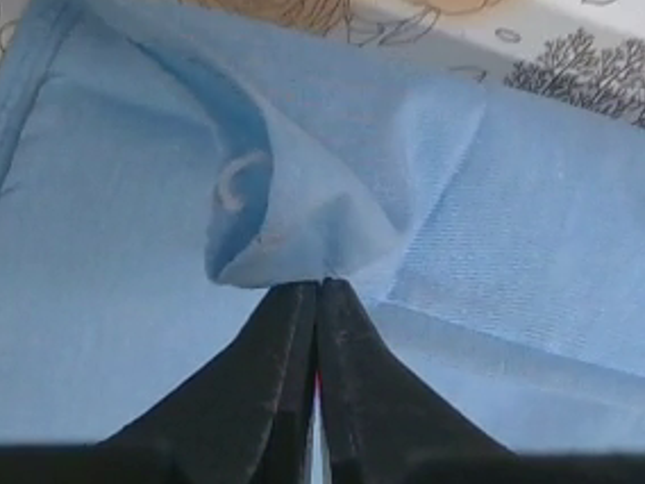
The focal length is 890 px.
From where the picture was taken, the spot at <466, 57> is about 19.3 cm away.
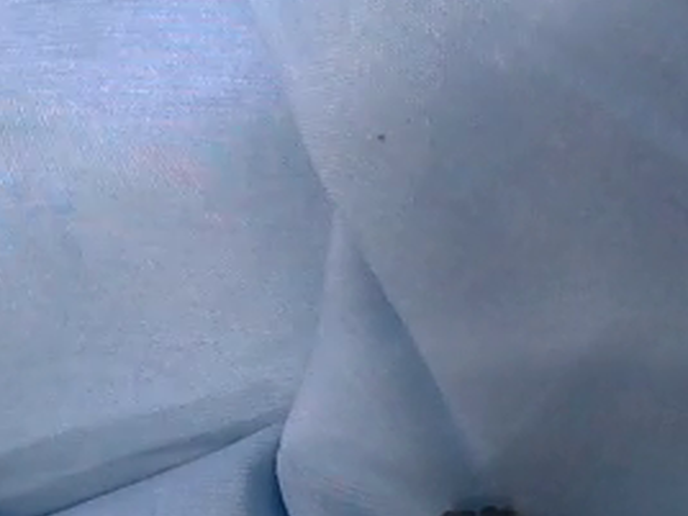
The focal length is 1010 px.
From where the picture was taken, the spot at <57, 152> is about 14.1 cm away.
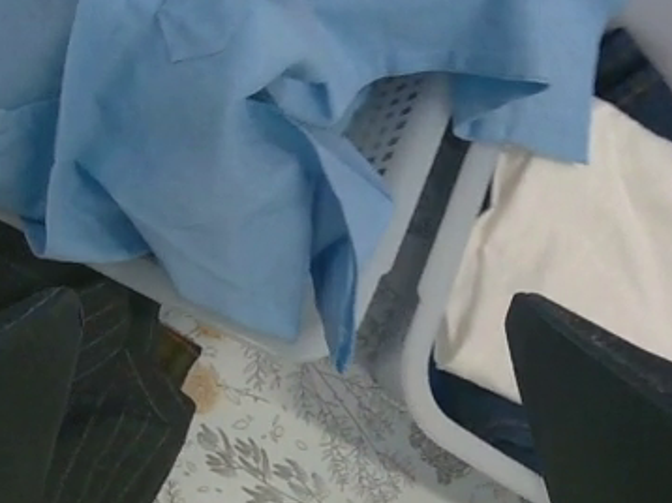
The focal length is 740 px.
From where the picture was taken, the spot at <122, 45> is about 24.5 cm away.
